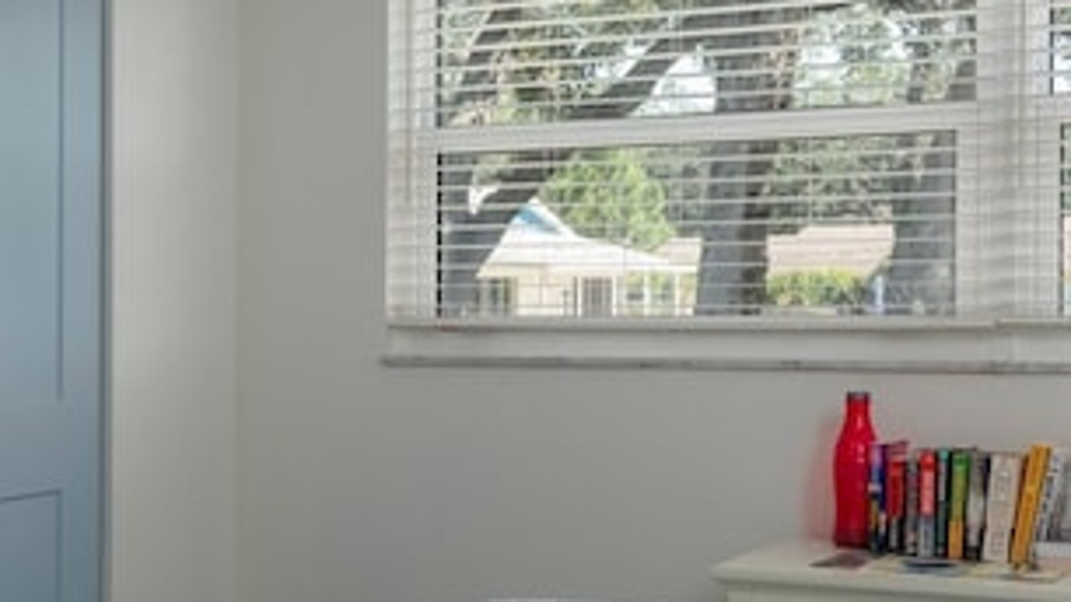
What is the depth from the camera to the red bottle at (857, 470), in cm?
353.3
